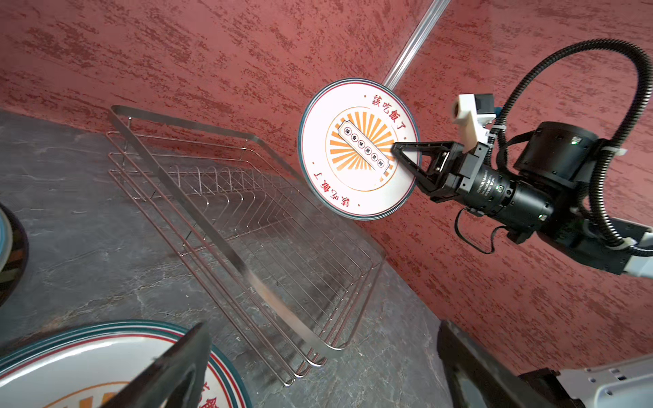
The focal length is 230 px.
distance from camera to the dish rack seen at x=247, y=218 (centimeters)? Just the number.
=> 48.3
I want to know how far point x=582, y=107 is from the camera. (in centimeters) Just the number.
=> 57.0
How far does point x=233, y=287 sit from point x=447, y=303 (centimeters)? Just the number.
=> 66.4
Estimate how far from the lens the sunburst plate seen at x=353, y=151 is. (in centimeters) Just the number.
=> 31.7
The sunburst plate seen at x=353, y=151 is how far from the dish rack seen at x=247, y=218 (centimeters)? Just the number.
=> 27.8
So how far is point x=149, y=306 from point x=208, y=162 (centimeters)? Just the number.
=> 38.8
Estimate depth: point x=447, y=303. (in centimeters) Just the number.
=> 71.3
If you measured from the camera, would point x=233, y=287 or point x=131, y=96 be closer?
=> point x=233, y=287
